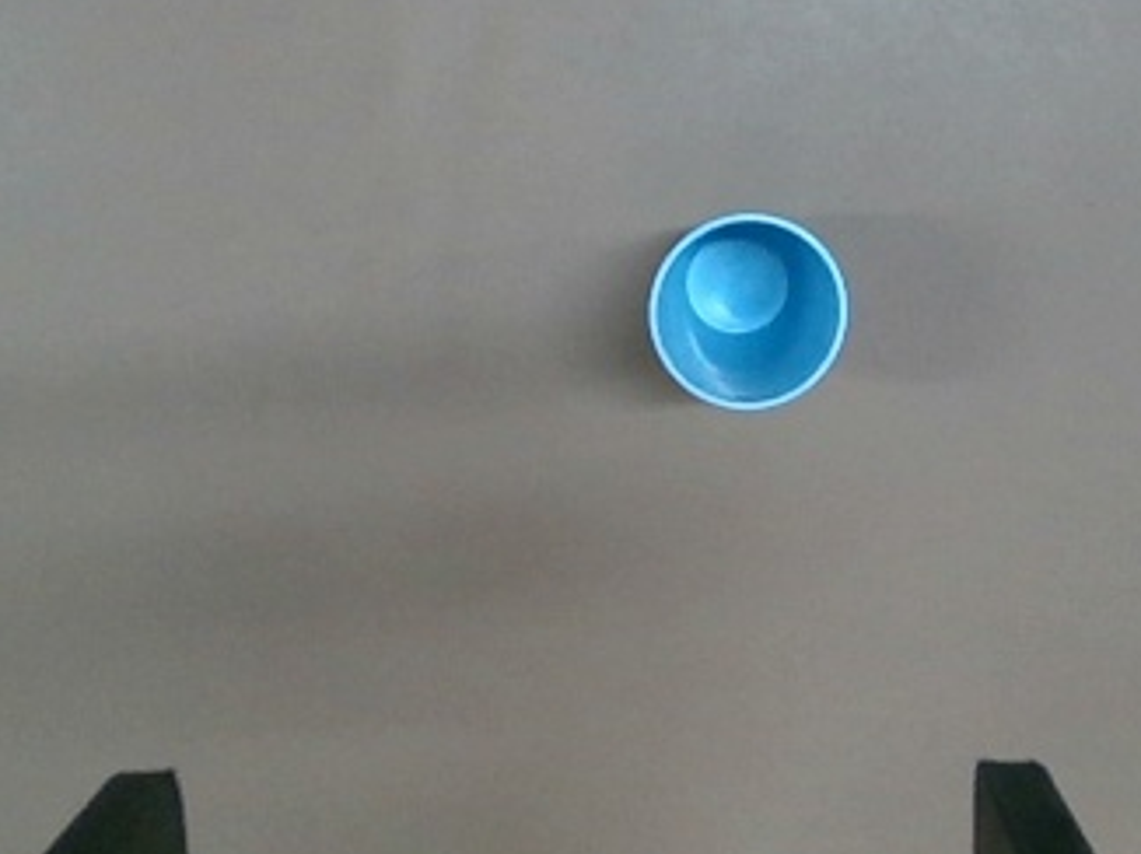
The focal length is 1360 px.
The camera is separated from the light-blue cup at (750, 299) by 25 in.
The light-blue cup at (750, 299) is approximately 3 in in width.
